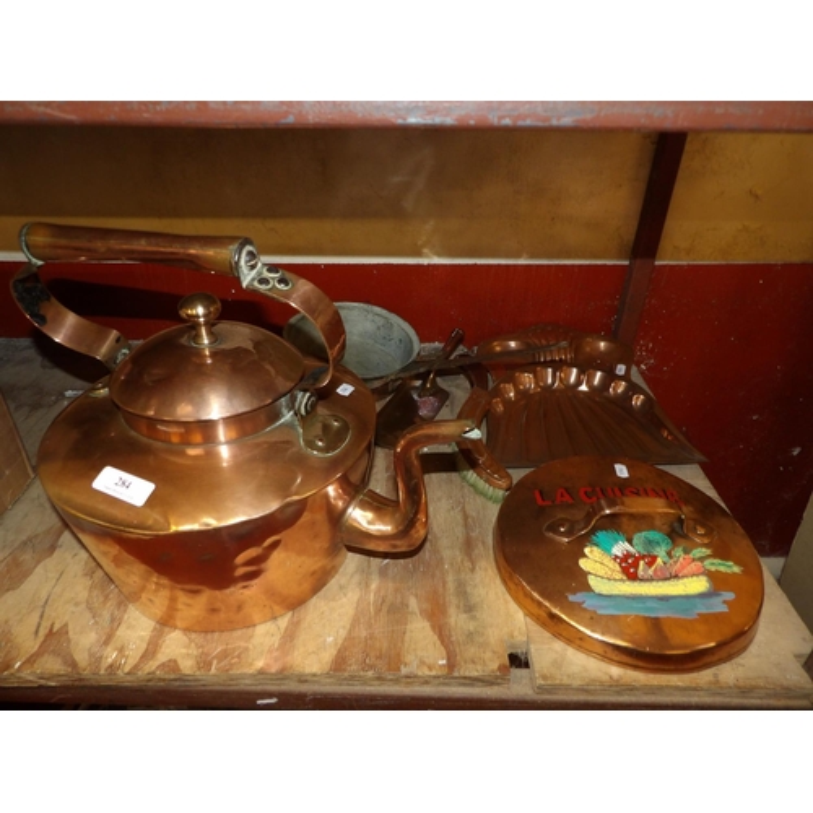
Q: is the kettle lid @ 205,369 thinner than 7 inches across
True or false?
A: true
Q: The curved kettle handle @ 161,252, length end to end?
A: 8.7 inches
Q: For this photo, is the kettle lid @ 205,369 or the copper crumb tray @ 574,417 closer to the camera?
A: the kettle lid
